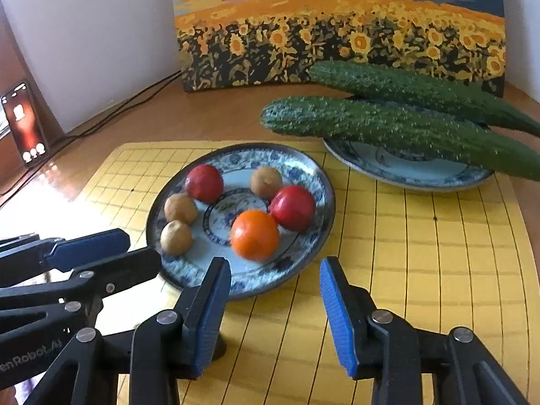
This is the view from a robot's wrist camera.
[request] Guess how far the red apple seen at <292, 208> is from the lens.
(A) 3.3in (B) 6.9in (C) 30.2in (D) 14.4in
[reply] (B) 6.9in
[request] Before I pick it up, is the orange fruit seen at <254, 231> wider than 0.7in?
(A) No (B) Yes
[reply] (B) Yes
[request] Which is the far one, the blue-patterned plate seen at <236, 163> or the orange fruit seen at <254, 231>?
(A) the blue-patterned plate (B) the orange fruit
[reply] (A) the blue-patterned plate
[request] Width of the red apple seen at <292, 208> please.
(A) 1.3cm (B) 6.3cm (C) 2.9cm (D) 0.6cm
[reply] (C) 2.9cm
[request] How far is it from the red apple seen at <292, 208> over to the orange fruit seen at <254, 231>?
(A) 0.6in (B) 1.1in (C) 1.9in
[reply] (B) 1.1in
